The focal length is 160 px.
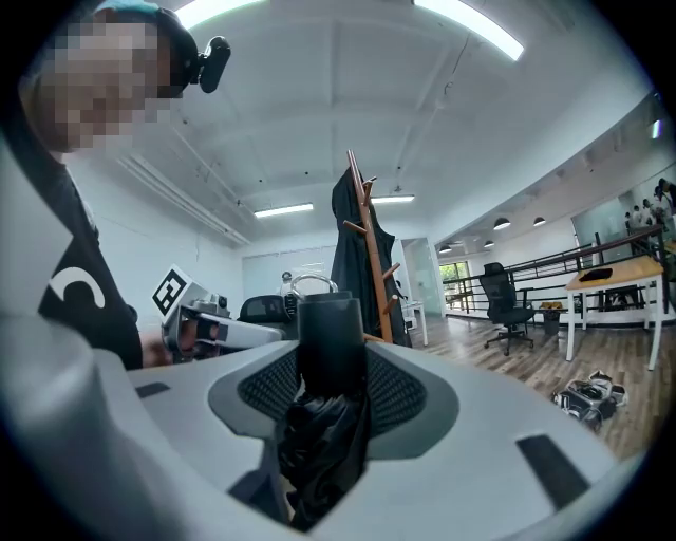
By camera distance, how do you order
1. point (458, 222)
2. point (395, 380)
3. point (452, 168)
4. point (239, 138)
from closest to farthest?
point (395, 380)
point (239, 138)
point (452, 168)
point (458, 222)

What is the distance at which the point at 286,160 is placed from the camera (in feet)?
9.072

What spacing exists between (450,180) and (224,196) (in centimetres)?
512.9

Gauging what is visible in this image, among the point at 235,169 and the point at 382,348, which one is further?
the point at 235,169

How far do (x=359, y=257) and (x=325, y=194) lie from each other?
3.826 m

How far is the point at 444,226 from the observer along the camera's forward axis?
3784 mm

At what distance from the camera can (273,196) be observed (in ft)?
11.733

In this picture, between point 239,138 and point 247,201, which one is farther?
point 247,201

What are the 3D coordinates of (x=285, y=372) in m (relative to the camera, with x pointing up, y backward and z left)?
(-0.058, -0.076, 0.029)

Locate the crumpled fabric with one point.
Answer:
[317,444]

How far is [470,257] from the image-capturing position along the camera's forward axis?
3.891m

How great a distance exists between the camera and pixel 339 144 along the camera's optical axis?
261.0 centimetres

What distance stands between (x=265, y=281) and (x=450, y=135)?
5307 mm

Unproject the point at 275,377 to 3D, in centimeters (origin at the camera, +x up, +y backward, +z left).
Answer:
(-5.5, -6.7, 3.1)

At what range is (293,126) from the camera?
6.844ft

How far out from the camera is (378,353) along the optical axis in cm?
7.6

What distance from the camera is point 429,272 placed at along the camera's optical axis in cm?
411.6

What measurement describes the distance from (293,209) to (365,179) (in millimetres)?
1982
